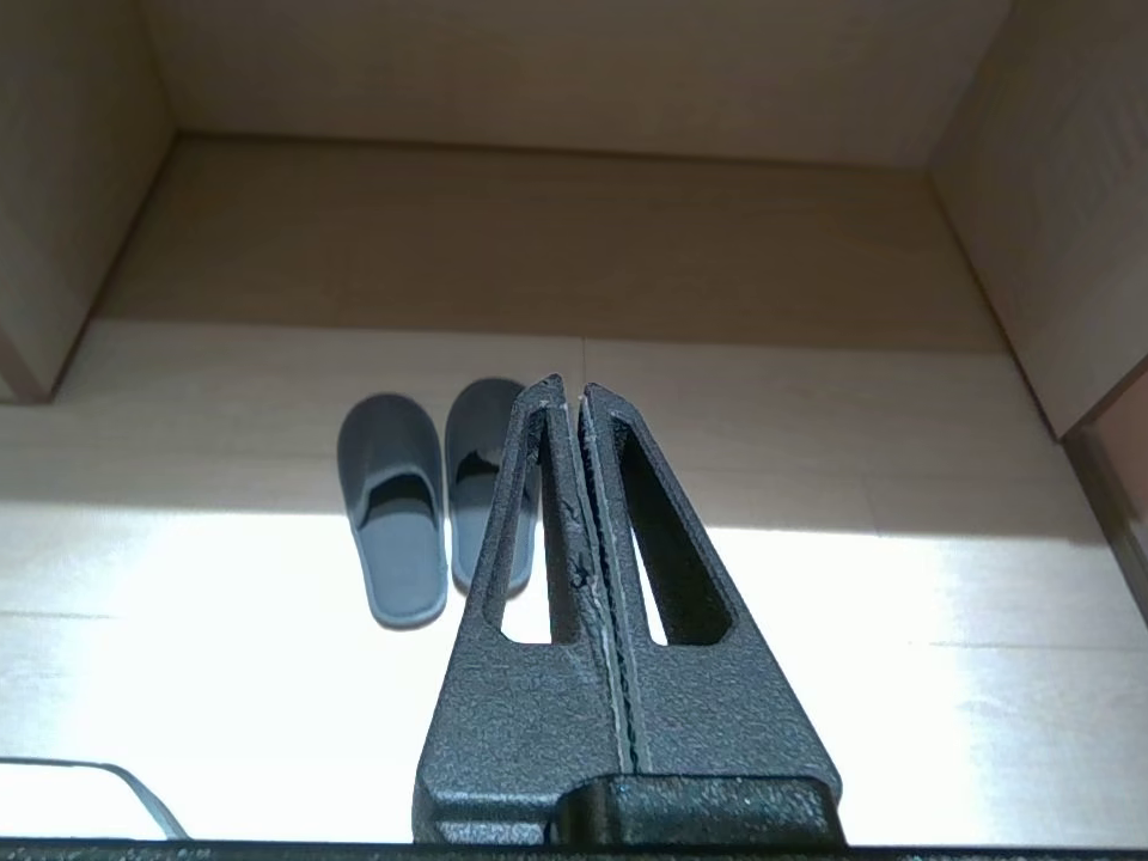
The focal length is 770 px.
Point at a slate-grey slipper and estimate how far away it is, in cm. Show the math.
Pixel: (385, 446)
Edge pixels: (348, 513), (441, 508)
Apparent size = sqrt((441 - 348)^2 + (513 - 508)^2) = 93 px
Actual size: about 9.6 cm
Distance = focal length * actual size / apparent size = 770 * 9.6 / 93 = 79.5 cm
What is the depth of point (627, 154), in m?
1.18
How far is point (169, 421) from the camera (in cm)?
86.8
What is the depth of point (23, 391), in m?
0.85
